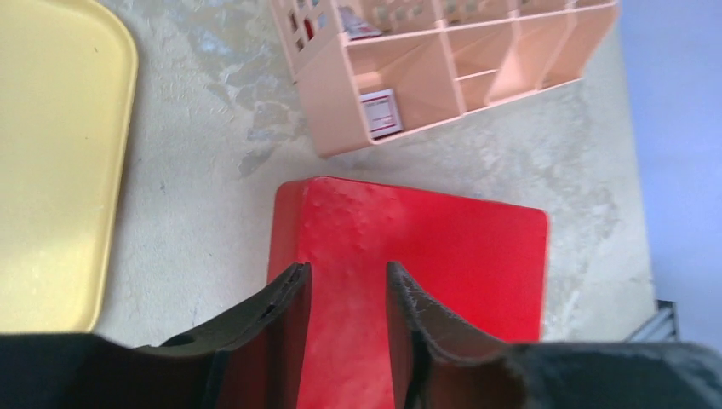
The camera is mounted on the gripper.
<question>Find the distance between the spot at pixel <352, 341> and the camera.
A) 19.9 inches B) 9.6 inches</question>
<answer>B)</answer>
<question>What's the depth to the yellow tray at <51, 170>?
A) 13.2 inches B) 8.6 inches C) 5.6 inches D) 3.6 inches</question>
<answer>B)</answer>
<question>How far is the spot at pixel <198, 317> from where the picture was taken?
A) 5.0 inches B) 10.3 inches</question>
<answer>B)</answer>
